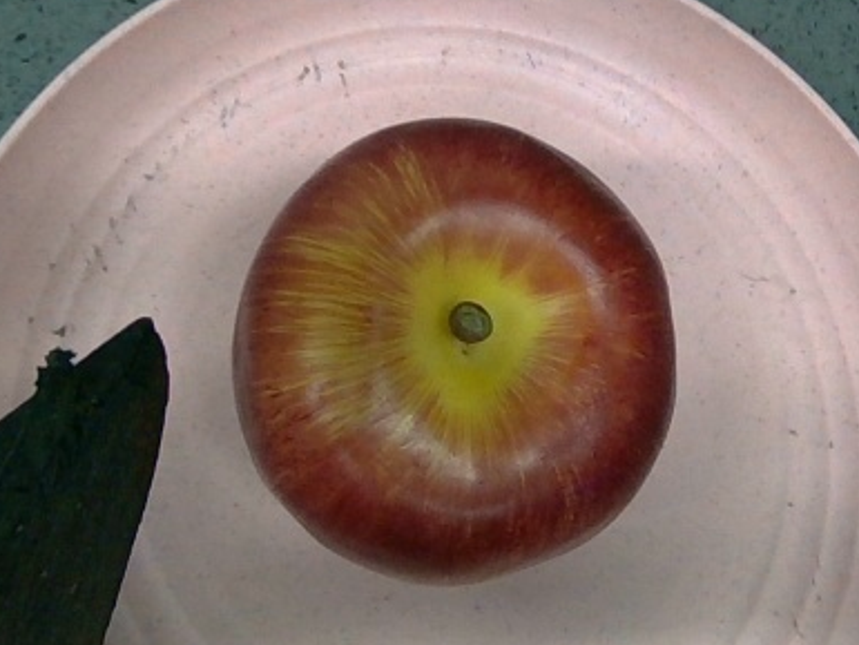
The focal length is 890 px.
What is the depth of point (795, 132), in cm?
22.3
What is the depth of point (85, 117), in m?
0.20
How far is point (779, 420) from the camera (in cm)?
21.2
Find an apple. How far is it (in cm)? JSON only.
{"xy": [456, 364], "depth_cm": 13.8}
